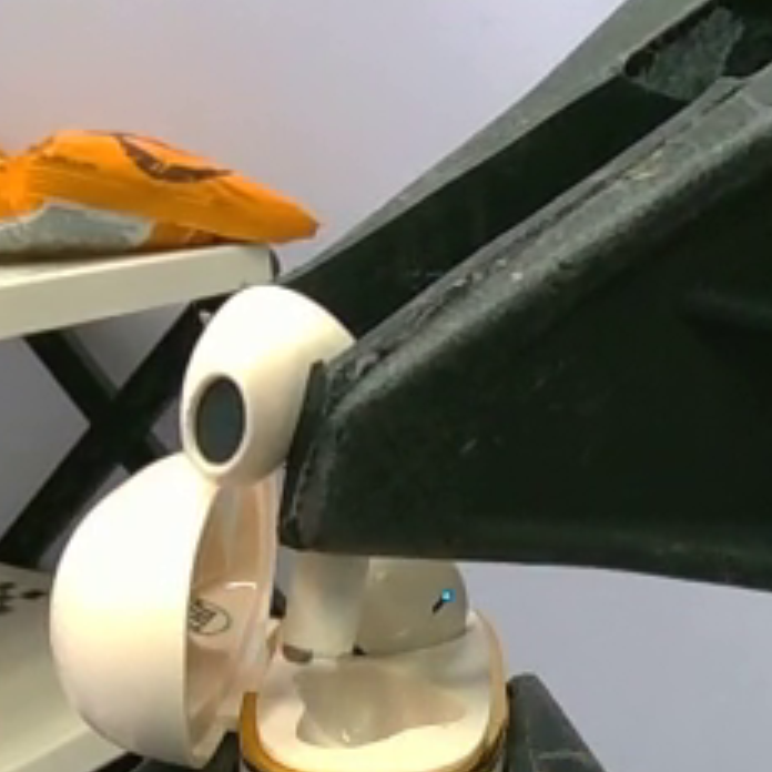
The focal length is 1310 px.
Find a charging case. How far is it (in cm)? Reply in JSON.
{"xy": [367, 753], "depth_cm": 10.4}
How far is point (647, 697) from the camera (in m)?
0.746
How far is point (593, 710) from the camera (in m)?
0.755
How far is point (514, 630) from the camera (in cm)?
75.4
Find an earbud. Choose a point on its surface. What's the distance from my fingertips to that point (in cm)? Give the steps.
Where the fingertips would meet: at (382, 709), depth ≈ 14.9 cm
Earbud: at (254, 361), depth ≈ 10.0 cm
Forward = object depth − fingertip depth = 10.0 − 14.9 = -4.9 cm
Right of the fingertips ≈ -0.8 cm
Down from the fingertips ≈ -3.3 cm
Total distance = √(forward² + right² + down²) = √((-4.9)² + (-0.8)² + (-3.3)²) = 6.0 cm
